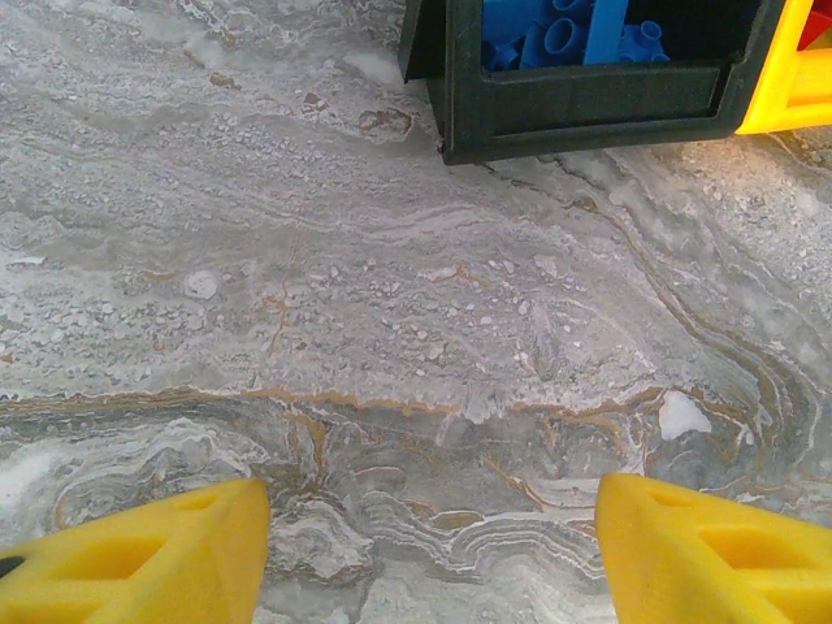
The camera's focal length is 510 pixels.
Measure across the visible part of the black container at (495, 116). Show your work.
Real size ≈ 12.2 cm
Edge pixels: (428, 82), (755, 82)
Apparent size = 755 - 428 = 327 px
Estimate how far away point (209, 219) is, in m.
0.18
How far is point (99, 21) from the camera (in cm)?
19.2
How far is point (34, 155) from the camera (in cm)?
17.3
